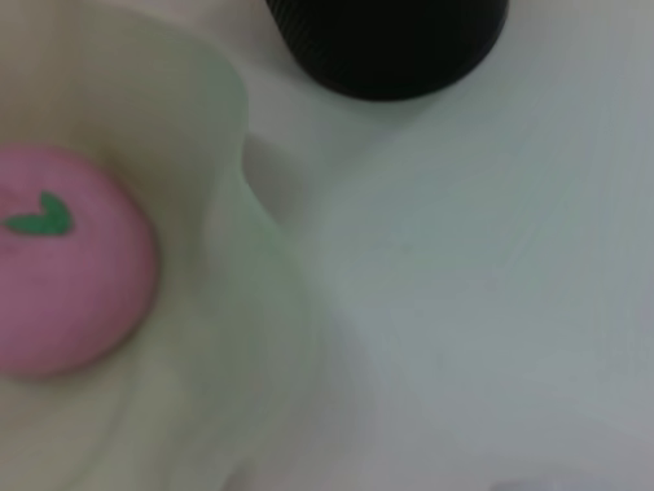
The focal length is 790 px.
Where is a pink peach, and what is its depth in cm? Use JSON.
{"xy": [60, 264], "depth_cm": 20.5}
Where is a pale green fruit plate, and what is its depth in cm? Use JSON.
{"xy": [194, 128], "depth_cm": 21.5}
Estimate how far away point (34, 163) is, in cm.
22.0
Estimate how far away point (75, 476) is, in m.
0.217
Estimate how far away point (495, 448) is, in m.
0.212
